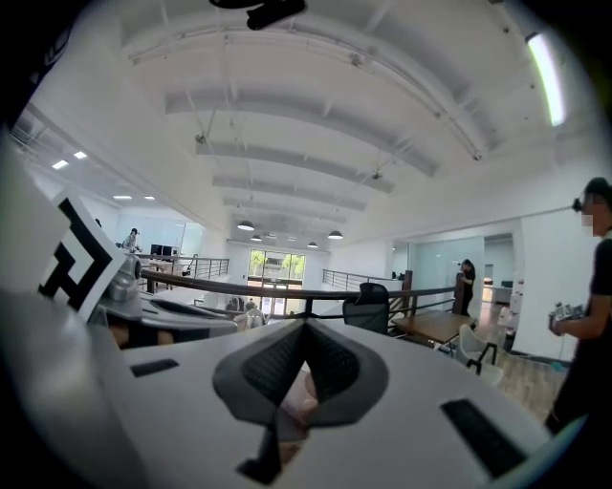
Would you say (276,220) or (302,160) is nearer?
(302,160)

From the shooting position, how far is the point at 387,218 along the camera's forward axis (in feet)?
13.598

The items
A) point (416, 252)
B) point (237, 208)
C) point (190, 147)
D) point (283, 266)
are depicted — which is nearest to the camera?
point (190, 147)

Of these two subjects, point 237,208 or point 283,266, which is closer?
point 237,208

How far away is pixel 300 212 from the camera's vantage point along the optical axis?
5.630m

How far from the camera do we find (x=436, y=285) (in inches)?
146.29

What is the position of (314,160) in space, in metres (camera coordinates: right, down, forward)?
(0.161, -2.145, 3.299)

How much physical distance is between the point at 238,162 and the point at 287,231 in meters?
3.742

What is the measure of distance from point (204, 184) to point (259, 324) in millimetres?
4792

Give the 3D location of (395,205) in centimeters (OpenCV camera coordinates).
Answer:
(264.4, -122.7, 387.7)

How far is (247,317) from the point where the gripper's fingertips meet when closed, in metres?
0.800

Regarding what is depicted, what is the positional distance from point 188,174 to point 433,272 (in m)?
7.868

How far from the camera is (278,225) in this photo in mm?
6537

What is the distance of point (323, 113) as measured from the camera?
5.966ft

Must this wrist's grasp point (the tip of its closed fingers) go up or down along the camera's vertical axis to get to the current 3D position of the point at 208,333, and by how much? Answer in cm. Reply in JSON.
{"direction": "down", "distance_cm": 3.2}

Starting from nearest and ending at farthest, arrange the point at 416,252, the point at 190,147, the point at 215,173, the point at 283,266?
1. the point at 190,147
2. the point at 215,173
3. the point at 416,252
4. the point at 283,266

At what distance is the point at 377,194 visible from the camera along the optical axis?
13.907 feet

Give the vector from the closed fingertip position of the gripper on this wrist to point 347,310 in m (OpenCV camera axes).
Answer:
(0.300, 0.422, 0.881)

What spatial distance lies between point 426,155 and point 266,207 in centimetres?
522.8

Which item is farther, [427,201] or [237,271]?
[237,271]

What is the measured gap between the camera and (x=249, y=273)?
644.1 centimetres

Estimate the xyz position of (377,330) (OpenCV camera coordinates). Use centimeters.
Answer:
(56.6, 69.0, 101.0)

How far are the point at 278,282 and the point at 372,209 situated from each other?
511.7cm

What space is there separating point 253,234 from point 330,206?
368.5cm

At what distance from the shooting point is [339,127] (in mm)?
2037

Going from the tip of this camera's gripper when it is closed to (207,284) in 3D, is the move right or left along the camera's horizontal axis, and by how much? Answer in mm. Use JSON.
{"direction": "left", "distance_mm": 793}

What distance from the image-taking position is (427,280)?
403.8cm
